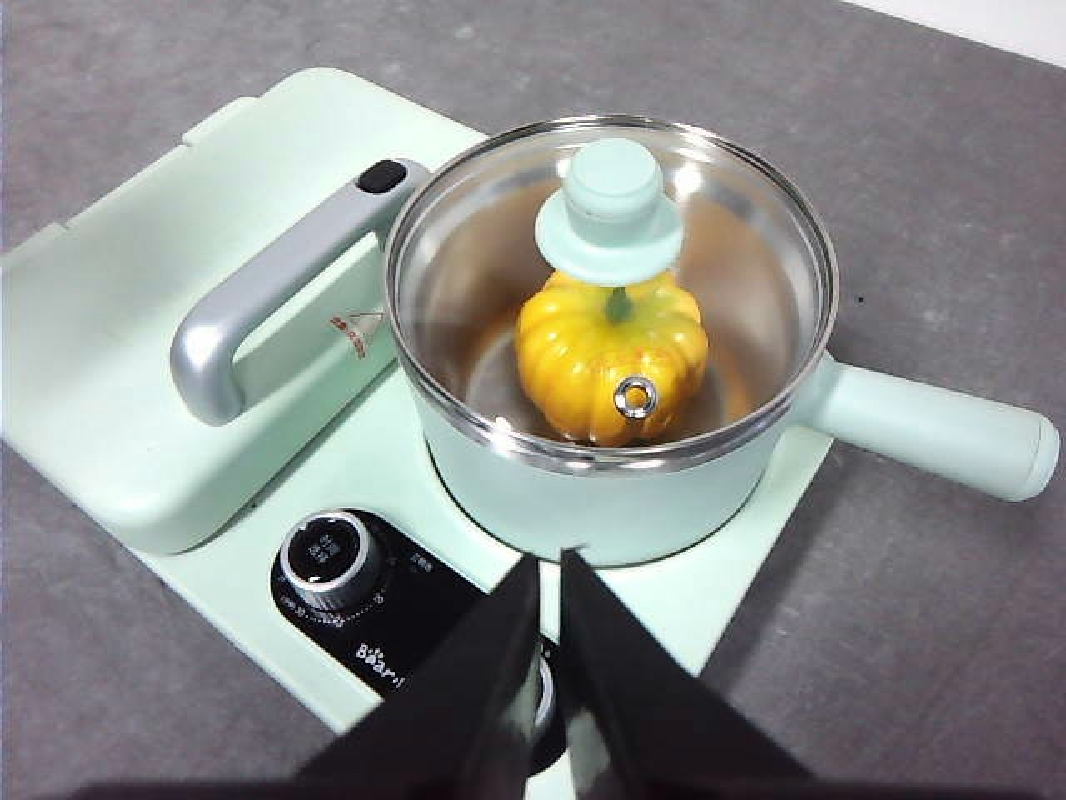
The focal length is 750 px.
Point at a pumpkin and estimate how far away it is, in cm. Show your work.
Location: (587, 337)
Opposite edges: (517, 359), (705, 359)
Size in pixels = 705 - 517 = 188 px
Real size ~ 7.6 cm
Depth = focal length * real size / size in pixels = 750 * 7.6 / 188 = 30.3 cm
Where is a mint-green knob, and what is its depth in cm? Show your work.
Location: (608, 229)
Opposite edges: (578, 279), (655, 160)
Size in pixels = sqrt((655 - 578)**2 + (279 - 160)**2) = 142 px
Real size ~ 4.4 cm
Depth = focal length * real size / size in pixels = 750 * 4.4 / 142 = 23.2 cm
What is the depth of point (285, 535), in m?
0.284
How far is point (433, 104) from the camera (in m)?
0.560
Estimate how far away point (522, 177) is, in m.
0.307
